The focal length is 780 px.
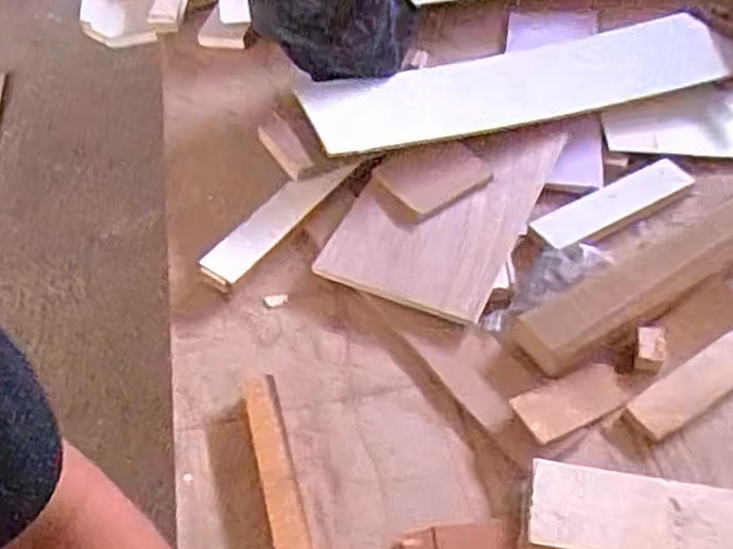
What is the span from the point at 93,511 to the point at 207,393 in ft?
1.135

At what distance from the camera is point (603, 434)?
0.669m

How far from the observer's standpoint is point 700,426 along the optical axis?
2.204 feet

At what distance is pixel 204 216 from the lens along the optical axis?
870 mm

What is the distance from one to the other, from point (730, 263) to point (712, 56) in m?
0.297

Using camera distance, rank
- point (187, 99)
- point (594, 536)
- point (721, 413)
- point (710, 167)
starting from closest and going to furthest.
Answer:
point (594, 536) < point (721, 413) < point (710, 167) < point (187, 99)

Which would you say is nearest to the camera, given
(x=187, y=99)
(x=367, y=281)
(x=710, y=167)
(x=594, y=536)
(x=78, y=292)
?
(x=594, y=536)

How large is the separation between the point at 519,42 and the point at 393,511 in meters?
0.702

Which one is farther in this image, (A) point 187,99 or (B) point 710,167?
(A) point 187,99

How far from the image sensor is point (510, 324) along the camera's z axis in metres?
0.719

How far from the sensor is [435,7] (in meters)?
1.055

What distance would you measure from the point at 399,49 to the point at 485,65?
0.121 m

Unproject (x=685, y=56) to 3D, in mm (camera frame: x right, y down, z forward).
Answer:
(371, -253, 929)

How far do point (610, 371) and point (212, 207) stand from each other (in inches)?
17.99

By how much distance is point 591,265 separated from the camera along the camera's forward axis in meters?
0.761

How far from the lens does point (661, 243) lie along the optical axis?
2.559 ft

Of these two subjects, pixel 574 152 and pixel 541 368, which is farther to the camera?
pixel 574 152

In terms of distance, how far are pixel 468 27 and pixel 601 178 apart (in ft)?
1.078

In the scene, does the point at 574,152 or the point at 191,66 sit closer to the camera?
the point at 574,152

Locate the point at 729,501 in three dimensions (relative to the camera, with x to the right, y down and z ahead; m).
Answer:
(0.275, 0.173, 0.607)

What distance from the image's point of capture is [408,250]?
791 millimetres

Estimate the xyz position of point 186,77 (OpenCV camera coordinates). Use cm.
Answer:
(-24.7, -27.0, 106.1)

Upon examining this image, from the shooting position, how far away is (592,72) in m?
0.960
